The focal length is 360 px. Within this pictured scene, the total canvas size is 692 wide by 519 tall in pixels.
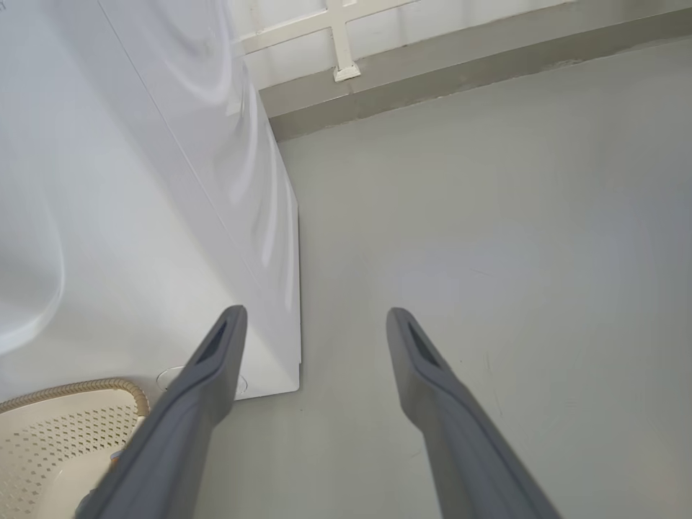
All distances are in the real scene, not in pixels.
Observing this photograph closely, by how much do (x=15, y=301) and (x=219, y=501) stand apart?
0.298 meters

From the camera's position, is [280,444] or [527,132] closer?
[280,444]

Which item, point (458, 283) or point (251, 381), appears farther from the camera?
point (458, 283)

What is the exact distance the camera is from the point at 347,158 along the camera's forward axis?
0.809 meters

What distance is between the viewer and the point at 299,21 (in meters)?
0.850

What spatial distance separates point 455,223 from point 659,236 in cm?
25.7

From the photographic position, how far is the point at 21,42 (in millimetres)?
148

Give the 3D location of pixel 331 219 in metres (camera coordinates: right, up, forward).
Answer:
(-0.027, 0.076, 0.673)

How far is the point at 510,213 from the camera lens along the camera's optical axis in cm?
58.6

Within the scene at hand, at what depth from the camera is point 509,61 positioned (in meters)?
0.883

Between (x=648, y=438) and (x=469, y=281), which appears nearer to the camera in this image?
(x=648, y=438)

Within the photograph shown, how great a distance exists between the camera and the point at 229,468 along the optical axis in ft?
1.310

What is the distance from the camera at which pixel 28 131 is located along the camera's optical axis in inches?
6.97

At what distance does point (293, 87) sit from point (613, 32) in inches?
30.72

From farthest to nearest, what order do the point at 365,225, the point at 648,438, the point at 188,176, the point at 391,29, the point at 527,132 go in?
the point at 391,29, the point at 527,132, the point at 365,225, the point at 648,438, the point at 188,176

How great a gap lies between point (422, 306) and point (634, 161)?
0.434 m

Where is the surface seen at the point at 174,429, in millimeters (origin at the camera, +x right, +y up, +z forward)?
(-31, -31, 60)

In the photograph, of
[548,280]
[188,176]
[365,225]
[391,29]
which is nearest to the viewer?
[188,176]

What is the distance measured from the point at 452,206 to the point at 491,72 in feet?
1.605

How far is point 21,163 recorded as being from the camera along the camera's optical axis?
0.645 feet

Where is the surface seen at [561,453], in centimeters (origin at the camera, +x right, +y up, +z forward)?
(20.3, -18.4, 35.2)

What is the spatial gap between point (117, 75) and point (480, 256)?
48.9 cm

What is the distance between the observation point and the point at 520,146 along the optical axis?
2.301 ft
